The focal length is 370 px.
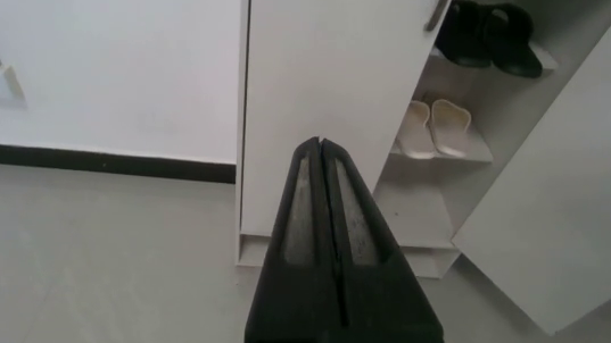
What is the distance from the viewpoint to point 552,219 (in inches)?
29.31

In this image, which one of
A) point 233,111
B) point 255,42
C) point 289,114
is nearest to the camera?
point 255,42

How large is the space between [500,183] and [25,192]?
4.112 ft

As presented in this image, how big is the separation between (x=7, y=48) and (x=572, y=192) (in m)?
1.261

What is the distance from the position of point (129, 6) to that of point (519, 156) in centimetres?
88.3

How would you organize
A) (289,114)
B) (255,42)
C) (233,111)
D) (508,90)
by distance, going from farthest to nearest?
1. (233,111)
2. (508,90)
3. (289,114)
4. (255,42)

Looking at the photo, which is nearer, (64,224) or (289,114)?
(289,114)

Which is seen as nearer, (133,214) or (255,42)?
(255,42)

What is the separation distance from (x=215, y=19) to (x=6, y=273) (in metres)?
0.811

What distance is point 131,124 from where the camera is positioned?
3.344 feet

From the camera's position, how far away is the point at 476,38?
0.672 metres

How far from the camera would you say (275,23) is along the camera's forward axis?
520 mm

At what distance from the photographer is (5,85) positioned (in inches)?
35.04

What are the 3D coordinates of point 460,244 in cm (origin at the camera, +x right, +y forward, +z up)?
(38.7, 95.6, -18.4)

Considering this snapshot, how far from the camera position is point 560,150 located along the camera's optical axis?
0.692 m

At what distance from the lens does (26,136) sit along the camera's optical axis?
3.404 ft

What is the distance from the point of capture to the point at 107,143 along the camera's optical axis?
41.82 inches

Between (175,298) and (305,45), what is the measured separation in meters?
0.709

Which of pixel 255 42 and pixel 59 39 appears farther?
pixel 59 39

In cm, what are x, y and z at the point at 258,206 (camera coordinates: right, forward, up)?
(-10.3, 80.7, -7.4)

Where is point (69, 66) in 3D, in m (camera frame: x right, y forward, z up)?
(-0.587, 0.893, 0.262)

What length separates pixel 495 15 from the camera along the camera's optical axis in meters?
0.733

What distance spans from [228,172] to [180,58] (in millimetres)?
381
